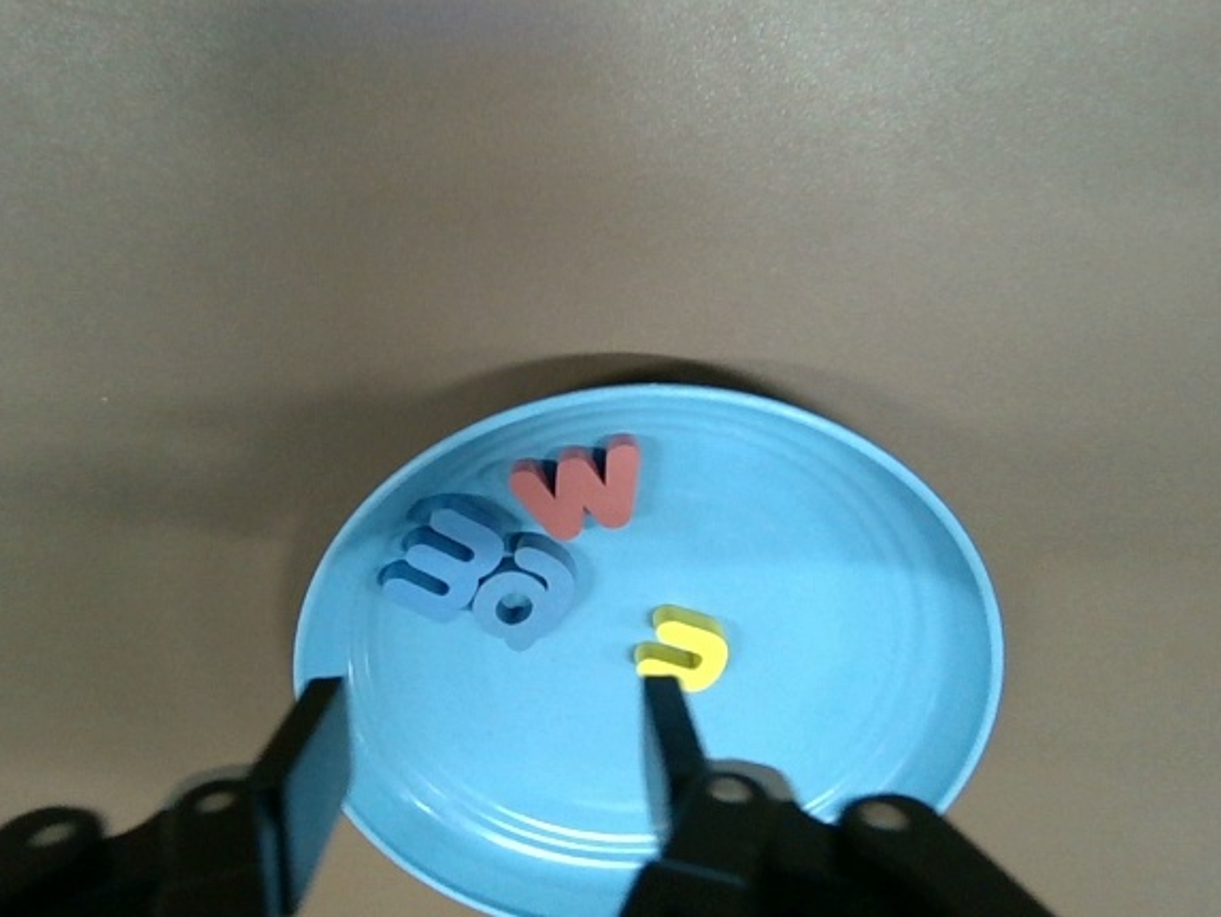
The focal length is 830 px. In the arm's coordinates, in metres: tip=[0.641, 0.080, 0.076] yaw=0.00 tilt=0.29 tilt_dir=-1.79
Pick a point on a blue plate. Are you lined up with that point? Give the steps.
Blue plate: pixel (773, 524)
Where the gripper would land: (525, 520)
Error right in the image ≈ 0.069 m
Error up in the image ≈ 0.000 m
Image right, in the arm's axes = (cos(yaw), sin(yaw)) = (cos(0.00), sin(0.00)) = (1.000, 0.000)
Image up, in the arm's axes = (-sin(yaw), cos(yaw)) = (0.000, 1.000)
Move = error right · image right + error up · image up = 0.069 · (1.000, 0.000) + 0.000 · (0.000, 1.000) = (0.069, 0.000) m
New position = tip + move = (0.641, 0.080) + (0.069, 0.000) = (0.710, 0.080) m
Distance to move = √(0.069² + 0.000²) = 0.069 m
Lined up (within 0.02 m)? 0.069 ≥ 0.02, so no
